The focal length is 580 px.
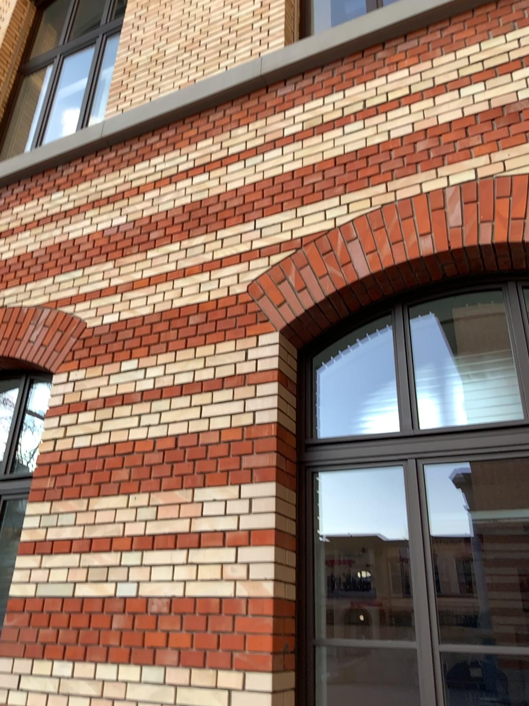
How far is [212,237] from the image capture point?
3.53 m

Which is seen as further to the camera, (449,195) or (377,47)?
(377,47)

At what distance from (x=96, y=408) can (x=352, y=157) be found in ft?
6.70

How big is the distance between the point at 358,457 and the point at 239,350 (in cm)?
82

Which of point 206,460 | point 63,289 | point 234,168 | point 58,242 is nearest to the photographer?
point 206,460

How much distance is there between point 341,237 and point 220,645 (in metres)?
2.04

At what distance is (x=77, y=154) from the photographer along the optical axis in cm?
457

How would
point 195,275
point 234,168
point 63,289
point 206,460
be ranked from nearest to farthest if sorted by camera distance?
point 206,460
point 195,275
point 234,168
point 63,289

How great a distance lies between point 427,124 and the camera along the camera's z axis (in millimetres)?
3154

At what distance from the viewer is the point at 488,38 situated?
3180 mm

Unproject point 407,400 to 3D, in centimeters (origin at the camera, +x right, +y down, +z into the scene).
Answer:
(72, 27, 292)

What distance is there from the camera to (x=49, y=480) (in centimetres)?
332

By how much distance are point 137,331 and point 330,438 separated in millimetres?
1320

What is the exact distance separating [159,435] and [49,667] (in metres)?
1.20

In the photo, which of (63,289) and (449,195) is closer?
(449,195)

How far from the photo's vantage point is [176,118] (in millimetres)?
4195

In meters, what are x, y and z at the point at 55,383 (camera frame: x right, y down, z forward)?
(-1.29, 0.23, 3.61)

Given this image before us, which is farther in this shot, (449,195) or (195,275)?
(195,275)

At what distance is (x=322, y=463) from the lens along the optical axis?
9.59 ft

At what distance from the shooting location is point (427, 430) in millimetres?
2758

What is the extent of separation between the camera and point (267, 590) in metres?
2.52

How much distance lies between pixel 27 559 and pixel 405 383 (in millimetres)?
2213

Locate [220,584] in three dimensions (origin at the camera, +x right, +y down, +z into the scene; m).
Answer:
(-0.19, 1.07, 2.61)
